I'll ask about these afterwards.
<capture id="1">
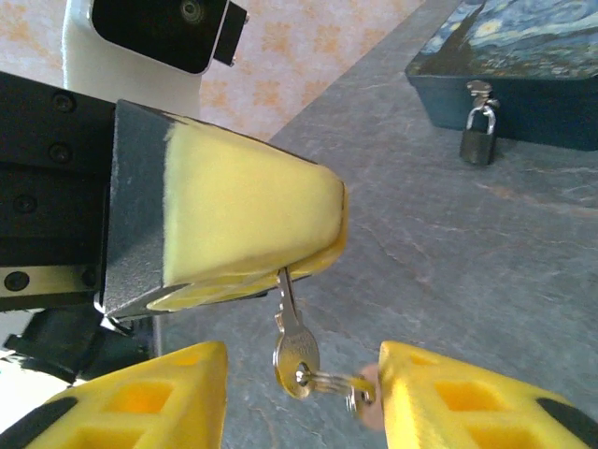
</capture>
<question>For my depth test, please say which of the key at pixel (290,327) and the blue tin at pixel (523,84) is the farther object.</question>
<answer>the blue tin</answer>
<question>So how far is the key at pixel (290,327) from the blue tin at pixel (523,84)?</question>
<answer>approximately 28.4 cm</answer>
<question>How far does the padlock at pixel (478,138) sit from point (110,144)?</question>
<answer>approximately 30.8 cm</answer>
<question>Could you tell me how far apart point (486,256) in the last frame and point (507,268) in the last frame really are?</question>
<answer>approximately 1.8 cm</answer>
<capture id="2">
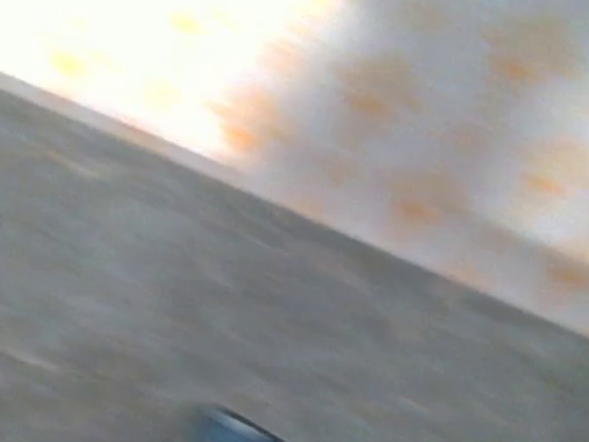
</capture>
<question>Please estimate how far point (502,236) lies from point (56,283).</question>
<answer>approximately 35.5 cm</answer>
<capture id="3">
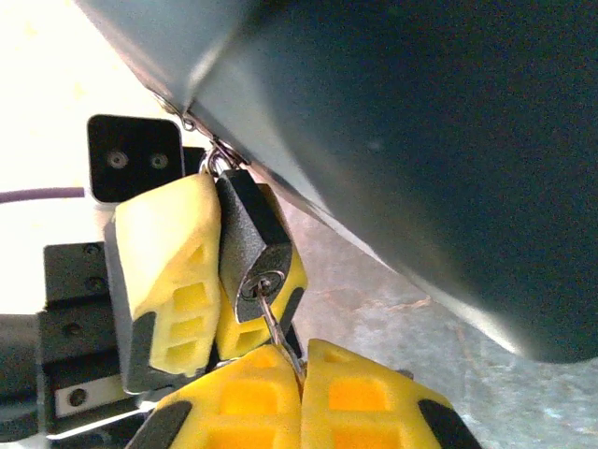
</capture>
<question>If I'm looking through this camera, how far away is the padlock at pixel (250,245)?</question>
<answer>approximately 8.4 cm</answer>
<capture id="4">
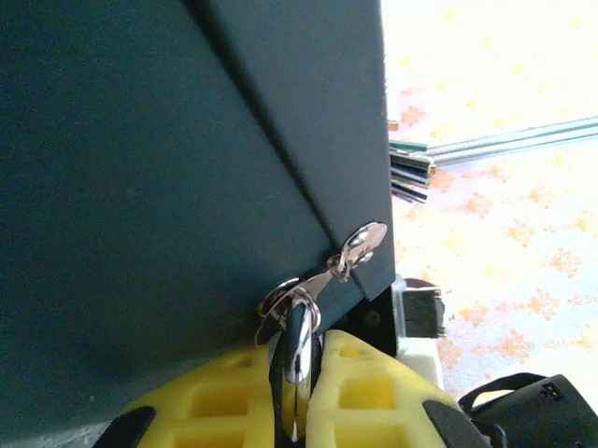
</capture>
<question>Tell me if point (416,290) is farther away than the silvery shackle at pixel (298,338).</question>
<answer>yes</answer>
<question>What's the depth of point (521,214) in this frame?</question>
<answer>approximately 74.1 cm</answer>
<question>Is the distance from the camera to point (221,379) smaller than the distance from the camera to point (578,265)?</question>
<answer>yes</answer>
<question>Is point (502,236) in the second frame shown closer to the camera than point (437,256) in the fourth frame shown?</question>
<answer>yes</answer>
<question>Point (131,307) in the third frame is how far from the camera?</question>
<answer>approximately 9.3 cm</answer>
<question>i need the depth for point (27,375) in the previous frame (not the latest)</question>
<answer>approximately 17.3 cm</answer>
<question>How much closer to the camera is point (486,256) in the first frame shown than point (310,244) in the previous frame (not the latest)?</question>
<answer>4.4 cm</answer>
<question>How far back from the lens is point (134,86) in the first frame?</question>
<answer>approximately 13.2 cm</answer>
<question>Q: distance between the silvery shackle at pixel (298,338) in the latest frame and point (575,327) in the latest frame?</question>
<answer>approximately 78.3 cm</answer>
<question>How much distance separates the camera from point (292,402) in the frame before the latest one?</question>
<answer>approximately 6.3 cm</answer>
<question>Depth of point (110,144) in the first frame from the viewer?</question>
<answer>approximately 11.3 cm</answer>
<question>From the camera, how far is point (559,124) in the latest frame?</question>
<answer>approximately 74.6 cm</answer>
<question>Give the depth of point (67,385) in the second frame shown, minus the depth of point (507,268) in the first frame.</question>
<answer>4.8 cm</answer>
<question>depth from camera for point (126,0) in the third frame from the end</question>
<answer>approximately 47.1 cm</answer>
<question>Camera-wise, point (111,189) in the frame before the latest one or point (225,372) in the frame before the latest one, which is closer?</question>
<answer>point (225,372) in the frame before the latest one</answer>
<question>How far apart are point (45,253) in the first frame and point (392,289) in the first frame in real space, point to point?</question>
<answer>approximately 26.4 cm</answer>
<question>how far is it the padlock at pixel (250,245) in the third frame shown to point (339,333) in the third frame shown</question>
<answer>approximately 19.8 cm</answer>
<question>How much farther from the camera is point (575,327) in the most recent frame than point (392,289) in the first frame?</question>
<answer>33.3 cm</answer>
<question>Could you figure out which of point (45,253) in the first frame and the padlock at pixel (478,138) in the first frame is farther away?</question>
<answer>the padlock at pixel (478,138) in the first frame</answer>
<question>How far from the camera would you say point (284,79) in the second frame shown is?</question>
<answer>approximately 50.0 cm</answer>
